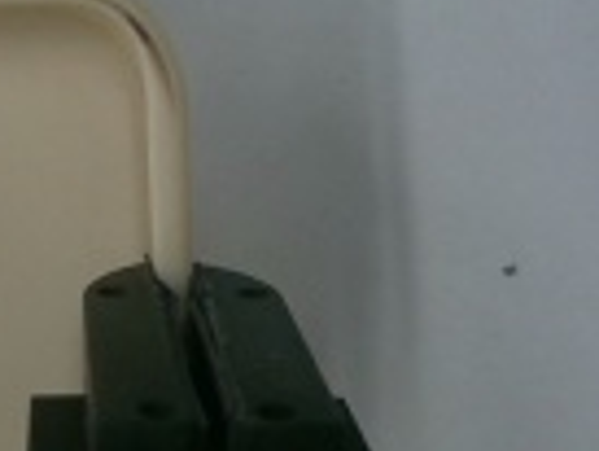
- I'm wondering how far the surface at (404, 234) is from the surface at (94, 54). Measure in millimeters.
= 61
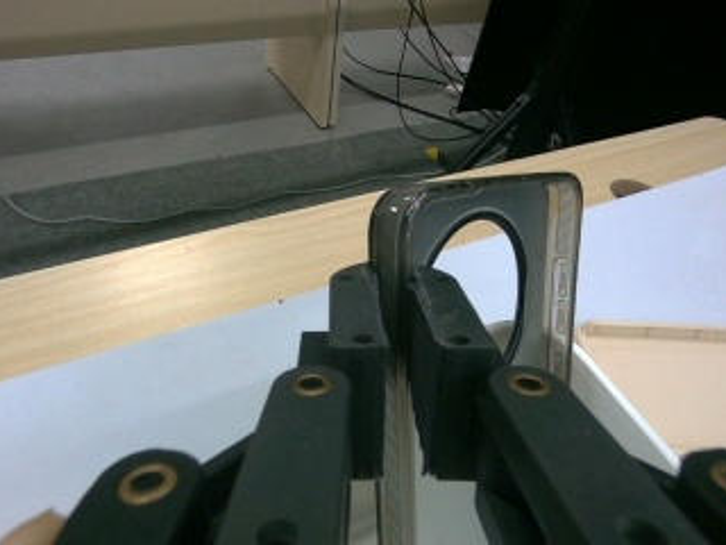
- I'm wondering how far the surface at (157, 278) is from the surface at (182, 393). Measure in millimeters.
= 107
